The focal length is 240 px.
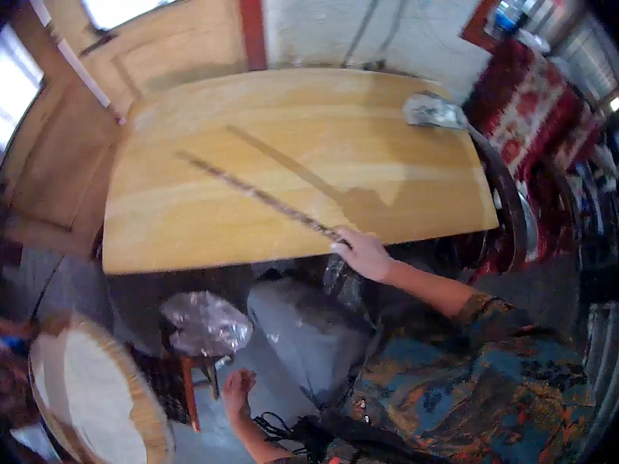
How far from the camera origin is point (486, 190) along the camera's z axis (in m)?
0.608

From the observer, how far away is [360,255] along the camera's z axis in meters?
0.416

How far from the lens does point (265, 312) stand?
0.506m

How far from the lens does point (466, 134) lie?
63.5 cm

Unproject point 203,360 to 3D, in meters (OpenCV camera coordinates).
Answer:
(-0.459, 0.562, 0.857)

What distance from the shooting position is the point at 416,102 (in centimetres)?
64.6

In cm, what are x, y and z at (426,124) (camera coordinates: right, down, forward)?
(35.5, -32.3, 60.8)

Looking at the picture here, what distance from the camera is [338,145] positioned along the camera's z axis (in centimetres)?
58.5

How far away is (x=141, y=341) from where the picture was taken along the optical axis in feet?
2.582

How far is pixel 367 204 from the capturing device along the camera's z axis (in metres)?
0.549

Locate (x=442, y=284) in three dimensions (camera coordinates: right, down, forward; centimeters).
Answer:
(22.3, 8.8, 34.7)

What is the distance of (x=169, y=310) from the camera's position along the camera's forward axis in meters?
0.811

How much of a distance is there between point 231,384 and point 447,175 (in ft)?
2.558
